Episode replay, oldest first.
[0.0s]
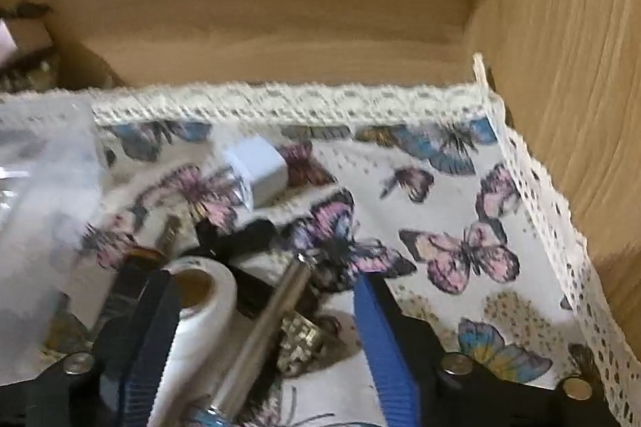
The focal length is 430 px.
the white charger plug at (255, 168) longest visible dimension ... 46mm
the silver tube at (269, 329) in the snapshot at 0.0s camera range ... 200mm
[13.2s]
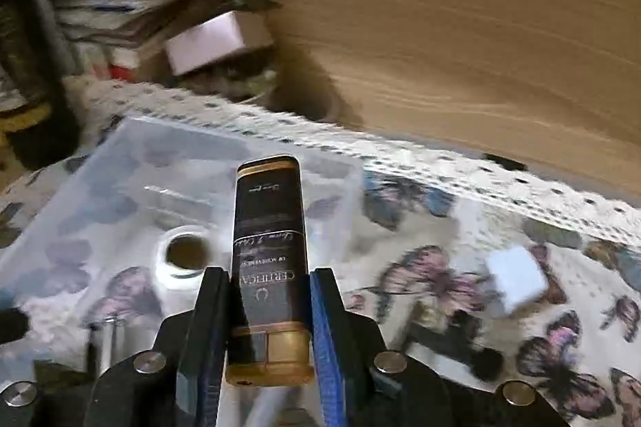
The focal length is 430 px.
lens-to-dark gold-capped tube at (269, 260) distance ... 120mm
